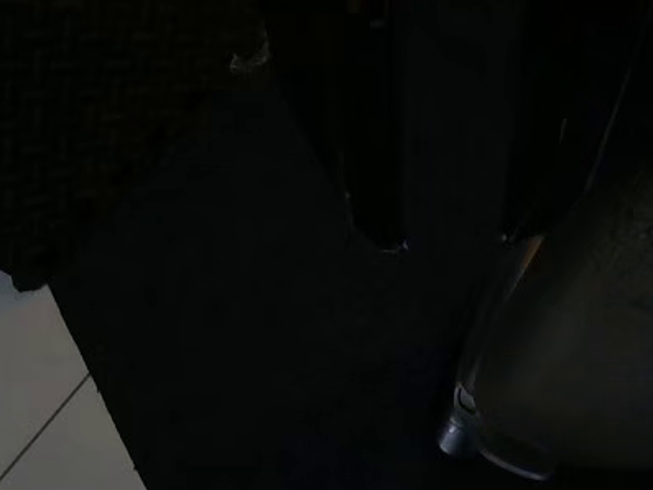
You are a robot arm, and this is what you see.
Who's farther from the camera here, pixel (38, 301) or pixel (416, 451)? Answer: pixel (38, 301)
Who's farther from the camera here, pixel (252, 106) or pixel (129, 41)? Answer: pixel (252, 106)
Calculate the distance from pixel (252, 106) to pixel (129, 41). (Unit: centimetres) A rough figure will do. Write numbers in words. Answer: fourteen centimetres
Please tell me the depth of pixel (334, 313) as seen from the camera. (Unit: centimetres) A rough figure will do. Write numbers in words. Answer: sixty-one centimetres
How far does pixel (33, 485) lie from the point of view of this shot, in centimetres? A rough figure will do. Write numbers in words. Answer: fifty-nine centimetres
